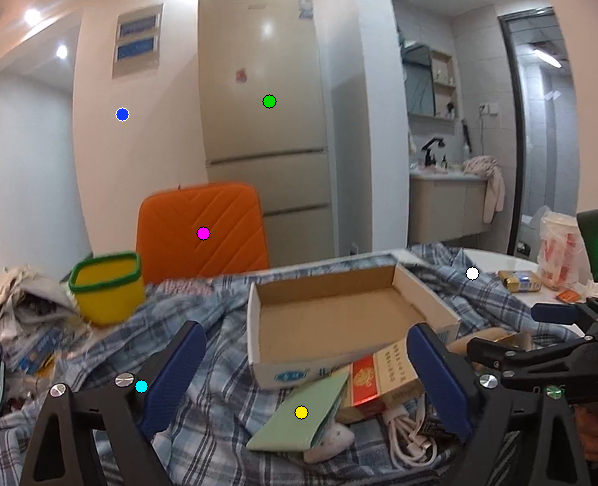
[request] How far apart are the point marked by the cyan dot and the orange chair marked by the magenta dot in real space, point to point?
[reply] 22.6in
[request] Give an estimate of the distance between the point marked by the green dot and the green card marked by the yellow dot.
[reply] 42.4in
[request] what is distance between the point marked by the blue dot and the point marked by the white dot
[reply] 70.3in
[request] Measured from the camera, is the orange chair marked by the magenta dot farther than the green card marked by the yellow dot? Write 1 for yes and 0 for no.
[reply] 1
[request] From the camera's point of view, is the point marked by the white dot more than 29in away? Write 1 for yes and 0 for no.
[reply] 0
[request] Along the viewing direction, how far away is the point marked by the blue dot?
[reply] 47.9in
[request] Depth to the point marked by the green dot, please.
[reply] 38.8in
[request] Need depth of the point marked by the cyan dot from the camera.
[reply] 2.6in
